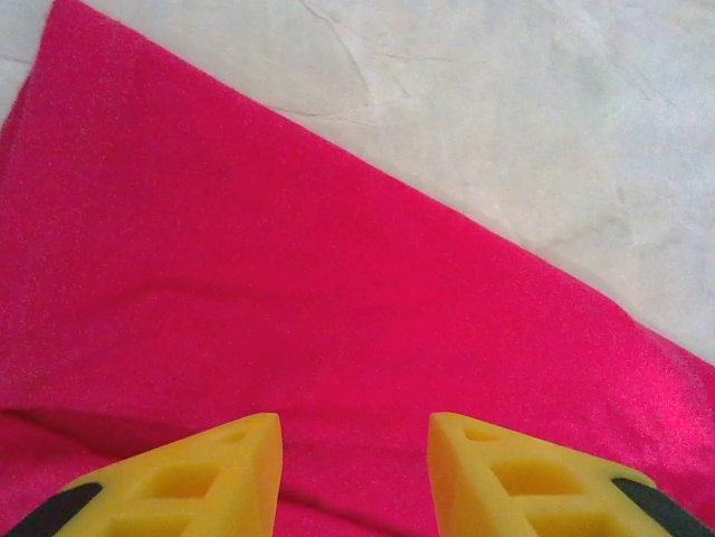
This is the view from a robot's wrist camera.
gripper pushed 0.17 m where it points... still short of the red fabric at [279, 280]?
no
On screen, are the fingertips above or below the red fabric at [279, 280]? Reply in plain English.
The fingertips appear below the red fabric at [279, 280] in the photo.
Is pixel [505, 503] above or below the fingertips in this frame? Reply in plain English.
In the frame, pixel [505, 503] is below the fingertips.
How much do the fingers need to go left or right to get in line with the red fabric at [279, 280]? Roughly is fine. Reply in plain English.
I'd say 0.03 m left.
